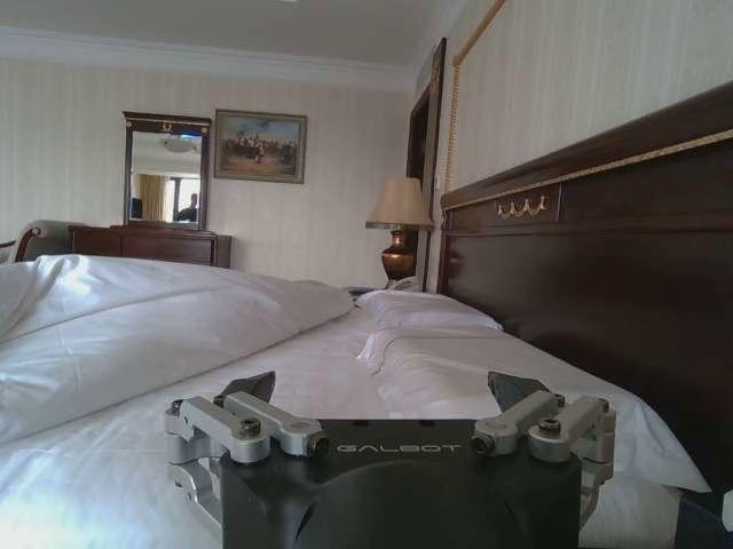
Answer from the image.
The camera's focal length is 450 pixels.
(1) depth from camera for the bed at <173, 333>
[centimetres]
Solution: Approximately 98.9 cm.
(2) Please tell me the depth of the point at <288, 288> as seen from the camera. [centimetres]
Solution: 143.0 cm from the camera.
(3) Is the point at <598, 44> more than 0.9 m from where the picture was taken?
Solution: Yep.
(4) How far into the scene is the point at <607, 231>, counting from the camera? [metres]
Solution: The depth is 1.002 m.
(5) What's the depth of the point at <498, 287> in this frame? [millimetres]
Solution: About 1638 mm from the camera.
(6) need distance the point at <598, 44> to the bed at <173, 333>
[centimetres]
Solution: Estimated: 127.0 cm.
